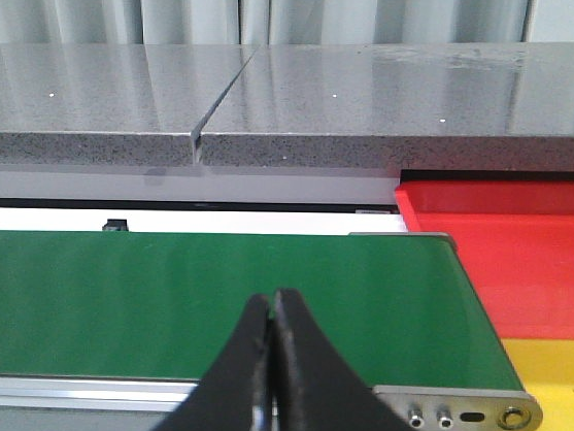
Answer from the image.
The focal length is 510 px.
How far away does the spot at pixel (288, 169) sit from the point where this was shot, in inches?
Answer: That's 22.0 in.
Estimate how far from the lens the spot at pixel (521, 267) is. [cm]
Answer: Approximately 48.2 cm.
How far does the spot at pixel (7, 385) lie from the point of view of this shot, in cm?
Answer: The depth is 26.7 cm.
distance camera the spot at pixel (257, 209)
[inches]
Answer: About 23.2 in from the camera.
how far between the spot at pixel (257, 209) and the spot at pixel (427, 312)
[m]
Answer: About 0.309 m.
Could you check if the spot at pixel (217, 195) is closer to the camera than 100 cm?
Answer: yes
